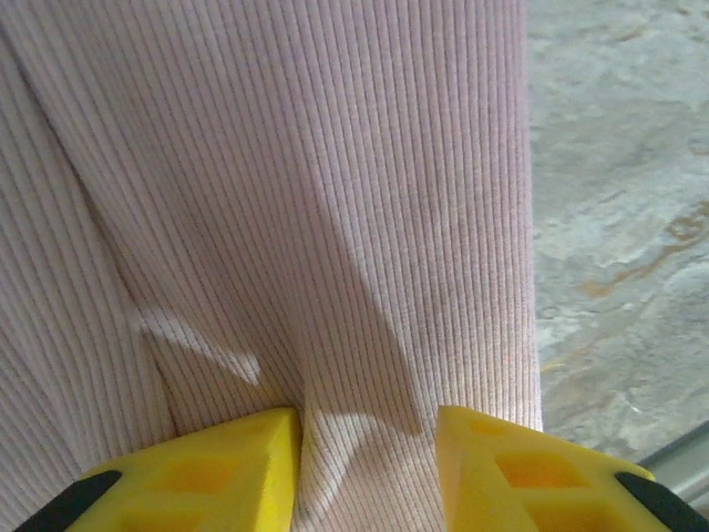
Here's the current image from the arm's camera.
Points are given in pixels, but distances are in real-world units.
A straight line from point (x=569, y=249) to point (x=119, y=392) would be 97mm long.
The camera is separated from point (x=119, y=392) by 76mm.
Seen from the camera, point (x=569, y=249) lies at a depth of 98mm.
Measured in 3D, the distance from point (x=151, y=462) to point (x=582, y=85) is 100mm.
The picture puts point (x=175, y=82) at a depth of 61mm.
